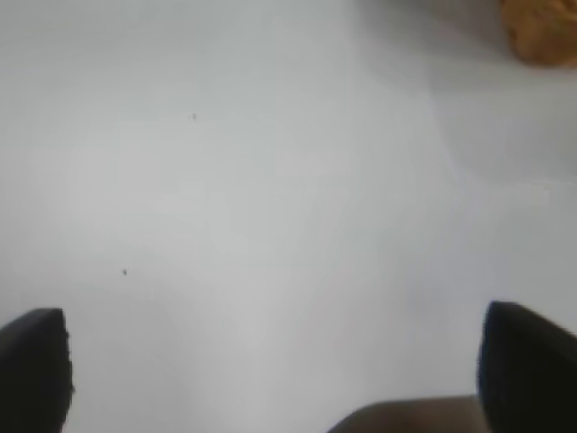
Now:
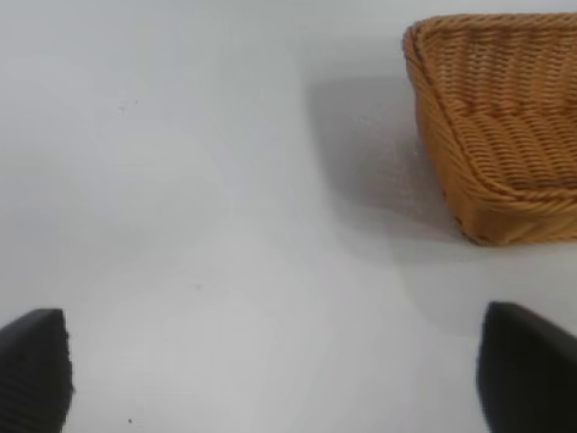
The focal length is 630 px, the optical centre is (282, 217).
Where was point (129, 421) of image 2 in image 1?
[123, 272]
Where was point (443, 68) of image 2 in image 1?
out of view
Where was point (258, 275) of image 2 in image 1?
[264, 97]
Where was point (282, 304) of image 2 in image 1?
[292, 134]
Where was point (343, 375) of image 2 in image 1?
[359, 219]
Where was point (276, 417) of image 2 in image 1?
[283, 266]
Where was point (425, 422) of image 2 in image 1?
[446, 273]
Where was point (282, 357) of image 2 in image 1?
[291, 199]
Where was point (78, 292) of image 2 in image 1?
[53, 115]
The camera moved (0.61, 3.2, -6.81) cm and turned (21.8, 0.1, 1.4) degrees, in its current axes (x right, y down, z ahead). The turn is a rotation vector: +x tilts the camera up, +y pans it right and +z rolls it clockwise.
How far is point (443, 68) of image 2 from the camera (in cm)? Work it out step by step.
Same point in image 1: out of view, so can't triangulate
Estimated depth ≈ 51.0 cm
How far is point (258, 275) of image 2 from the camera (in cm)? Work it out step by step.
Same point in image 1: (264, 97)
Lens distortion: small
Without the rotation = (264, 97) rotated by (-21.8, -0.1, -1.4) degrees = (263, 340)
Shift in y = 340 - 275 = 65 px
Pixels from centre = 340 - 217 = 123 px
Depth = (focal length · move down - pixels from centre · move ahead) / shift = (630 · 3.2 - 123 · (-6.81)) / 65 = (2016 - (-837.63)) / 65 = 2853.63 / 65 = 43.9 cm
